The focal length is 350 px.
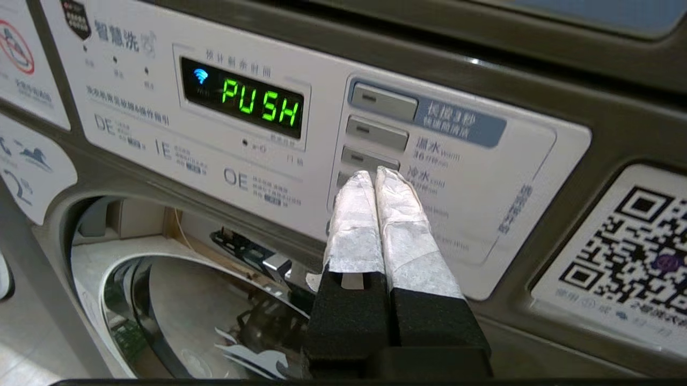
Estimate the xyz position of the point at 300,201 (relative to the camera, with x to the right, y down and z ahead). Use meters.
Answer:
(-0.025, 0.005, 0.201)

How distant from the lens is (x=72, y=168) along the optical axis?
0.29 m

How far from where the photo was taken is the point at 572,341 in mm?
181

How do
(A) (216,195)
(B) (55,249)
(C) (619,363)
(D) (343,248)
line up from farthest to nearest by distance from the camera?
(B) (55,249), (A) (216,195), (C) (619,363), (D) (343,248)

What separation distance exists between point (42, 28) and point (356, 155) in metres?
0.20

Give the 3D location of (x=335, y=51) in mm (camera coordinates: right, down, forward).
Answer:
(-4, -59, 148)

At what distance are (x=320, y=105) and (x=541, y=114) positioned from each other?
9.2 centimetres

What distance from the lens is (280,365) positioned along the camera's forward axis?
382mm

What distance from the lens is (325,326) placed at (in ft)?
0.25

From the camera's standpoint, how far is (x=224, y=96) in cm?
18.2

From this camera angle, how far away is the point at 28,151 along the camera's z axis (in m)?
0.30

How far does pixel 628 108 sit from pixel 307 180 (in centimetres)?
14.1

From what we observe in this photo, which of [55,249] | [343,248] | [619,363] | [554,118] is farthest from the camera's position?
[55,249]

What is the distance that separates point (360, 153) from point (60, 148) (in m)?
0.26

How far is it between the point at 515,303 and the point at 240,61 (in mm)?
184

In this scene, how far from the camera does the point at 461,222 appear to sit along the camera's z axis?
6.62 inches

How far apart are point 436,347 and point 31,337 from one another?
94.6 cm

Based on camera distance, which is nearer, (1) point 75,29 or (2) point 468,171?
(2) point 468,171

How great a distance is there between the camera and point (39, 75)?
0.767ft

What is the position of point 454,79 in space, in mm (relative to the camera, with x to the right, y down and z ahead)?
(43, -44, 136)

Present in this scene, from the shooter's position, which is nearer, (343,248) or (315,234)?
(343,248)

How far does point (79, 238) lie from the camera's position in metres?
0.38
